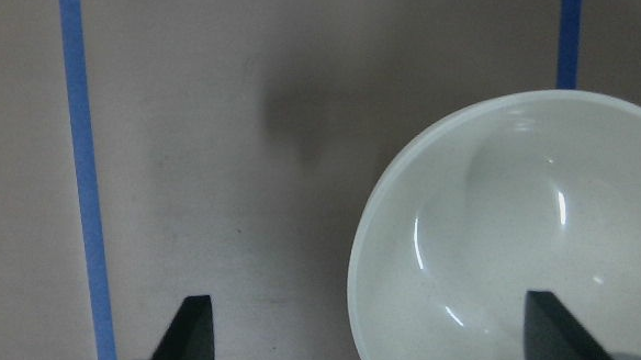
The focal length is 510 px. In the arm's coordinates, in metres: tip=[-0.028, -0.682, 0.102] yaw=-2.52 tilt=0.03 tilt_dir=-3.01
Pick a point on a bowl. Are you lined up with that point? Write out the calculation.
Bowl: at (540, 190)
Spot straight below the gripper: (347, 212)
Offset right in the picture ≈ 0.094 m
Offset up in the picture ≈ 0.011 m
Picture right, in the arm's axes = (cos(yaw), sin(yaw)) = (cos(-2.52), sin(-2.52)) = (-0.813, -0.582)
Picture up, in the arm's axes = (-sin(yaw), cos(yaw)) = (0.582, -0.813)
Move = offset right · picture right + offset up · picture up = 0.094 · (-0.813, -0.582) + 0.011 · (0.582, -0.813) = (-0.070, -0.064) m
Goal = tip + move = (-0.028, -0.682) + (-0.070, -0.064) = (-0.098, -0.746) m
Distance to move = √((-0.070)² + (-0.064)²) = 0.095 m
Lined up (within 0.02 m)? 0.095 ≥ 0.02, so no
